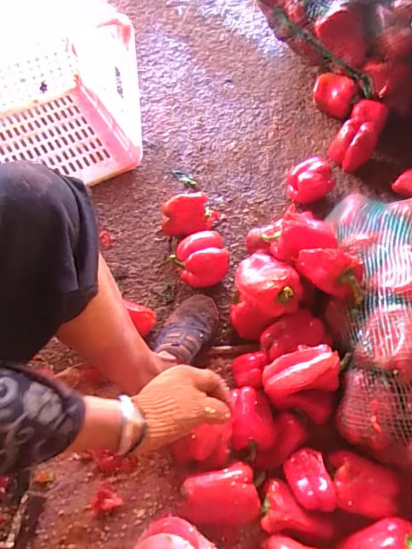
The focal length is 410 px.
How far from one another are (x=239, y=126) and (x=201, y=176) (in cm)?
17.2

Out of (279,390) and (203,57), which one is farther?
(203,57)

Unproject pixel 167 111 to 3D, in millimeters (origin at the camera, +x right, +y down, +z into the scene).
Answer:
(-94, -399, 981)

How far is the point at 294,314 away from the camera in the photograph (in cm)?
69.8

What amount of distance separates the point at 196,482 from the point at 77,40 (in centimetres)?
82.2

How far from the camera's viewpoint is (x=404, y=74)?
88.8cm

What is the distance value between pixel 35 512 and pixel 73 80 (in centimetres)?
84.5

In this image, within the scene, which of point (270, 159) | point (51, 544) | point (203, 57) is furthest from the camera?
point (203, 57)

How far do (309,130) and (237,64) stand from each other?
0.906 ft

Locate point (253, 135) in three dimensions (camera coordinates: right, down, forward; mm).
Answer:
(112, -331, 965)

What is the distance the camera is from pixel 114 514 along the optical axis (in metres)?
0.656

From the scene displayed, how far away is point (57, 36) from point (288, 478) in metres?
0.892

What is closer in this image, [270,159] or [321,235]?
[321,235]

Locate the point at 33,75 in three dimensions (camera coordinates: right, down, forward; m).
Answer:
(-0.373, -0.432, 0.868)

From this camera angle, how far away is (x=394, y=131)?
3.121 feet

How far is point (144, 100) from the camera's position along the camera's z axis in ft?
3.241

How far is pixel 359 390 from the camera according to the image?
62.7 cm

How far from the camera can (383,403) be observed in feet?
1.986

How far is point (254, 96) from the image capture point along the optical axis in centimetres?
102.3

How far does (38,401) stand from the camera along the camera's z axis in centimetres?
35.5

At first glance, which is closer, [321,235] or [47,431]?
[47,431]

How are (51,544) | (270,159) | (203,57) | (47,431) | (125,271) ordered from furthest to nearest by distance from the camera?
(203,57)
(270,159)
(125,271)
(51,544)
(47,431)

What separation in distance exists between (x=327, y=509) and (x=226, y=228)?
1.708 ft
